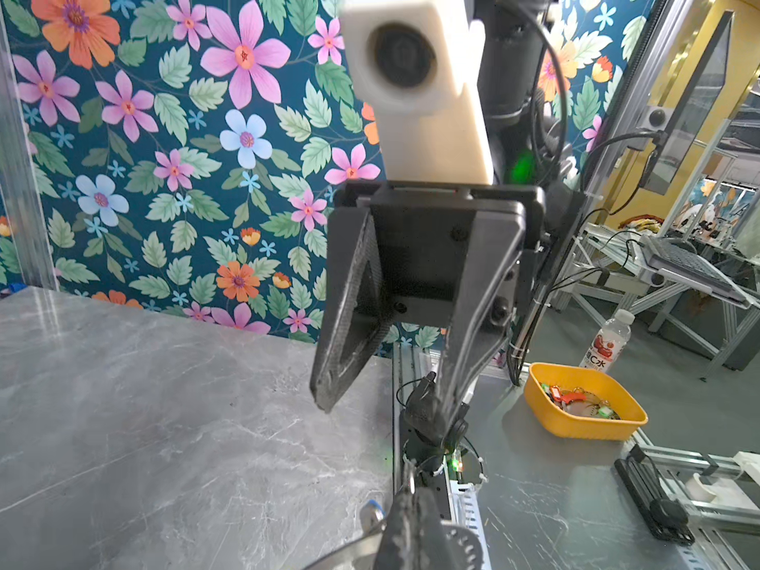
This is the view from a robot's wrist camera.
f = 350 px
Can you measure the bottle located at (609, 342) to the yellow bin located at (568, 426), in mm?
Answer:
284 mm
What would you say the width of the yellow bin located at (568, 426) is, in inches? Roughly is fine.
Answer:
10 in
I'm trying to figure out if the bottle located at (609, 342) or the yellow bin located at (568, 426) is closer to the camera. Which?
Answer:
the yellow bin
